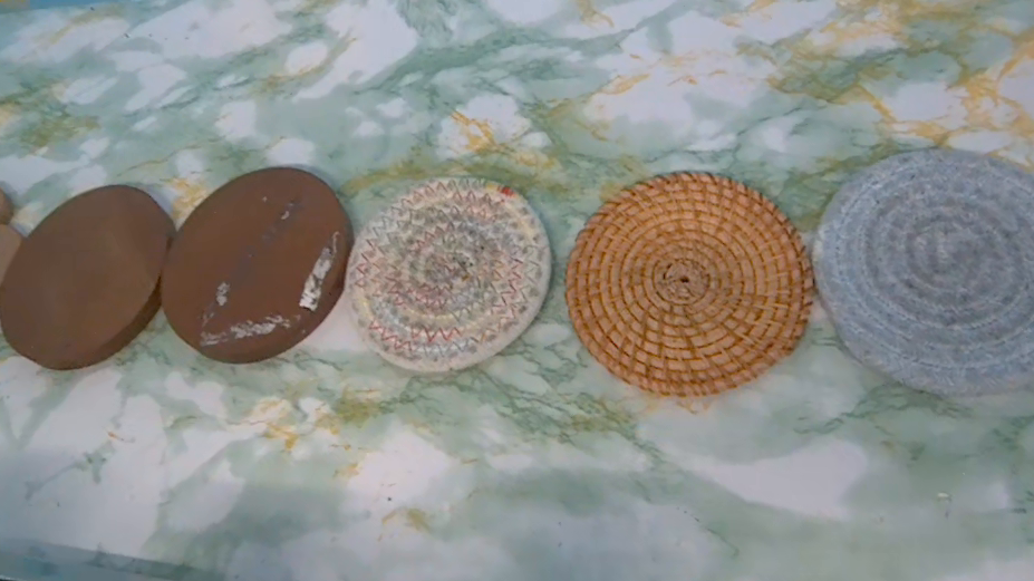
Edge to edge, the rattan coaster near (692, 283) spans 10.4 centimetres.
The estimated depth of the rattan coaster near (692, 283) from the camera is 33.7 centimetres.
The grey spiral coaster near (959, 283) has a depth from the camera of 30.6 centimetres.
